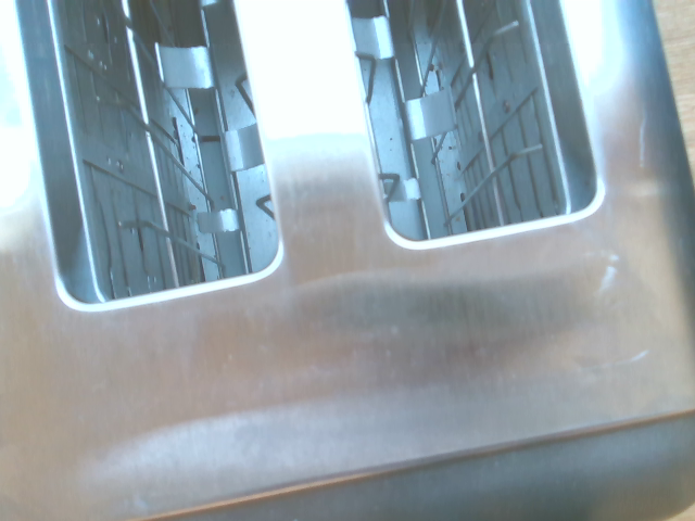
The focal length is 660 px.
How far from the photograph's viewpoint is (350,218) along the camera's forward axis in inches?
4.47

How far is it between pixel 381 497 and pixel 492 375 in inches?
1.12

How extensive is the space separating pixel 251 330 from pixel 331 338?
14mm

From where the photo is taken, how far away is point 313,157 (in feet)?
0.38

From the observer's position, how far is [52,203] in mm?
116

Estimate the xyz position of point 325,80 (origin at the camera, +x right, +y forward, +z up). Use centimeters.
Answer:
(-0.4, 11.6, 3.1)

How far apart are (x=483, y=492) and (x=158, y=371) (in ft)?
0.20

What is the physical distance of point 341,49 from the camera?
117 millimetres

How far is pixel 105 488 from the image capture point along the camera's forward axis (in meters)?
0.11

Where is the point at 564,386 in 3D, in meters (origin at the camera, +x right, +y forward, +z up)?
(0.037, 0.114, -0.023)

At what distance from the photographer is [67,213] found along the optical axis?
0.392ft

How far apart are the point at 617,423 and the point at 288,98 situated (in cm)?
8.0

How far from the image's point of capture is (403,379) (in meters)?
0.11

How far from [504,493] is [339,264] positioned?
0.05 m

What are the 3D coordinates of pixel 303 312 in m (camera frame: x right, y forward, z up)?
(-0.008, 0.113, -0.010)

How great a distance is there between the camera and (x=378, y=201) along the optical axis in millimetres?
114

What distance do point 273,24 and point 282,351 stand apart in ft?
0.19

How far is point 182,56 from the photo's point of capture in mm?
201
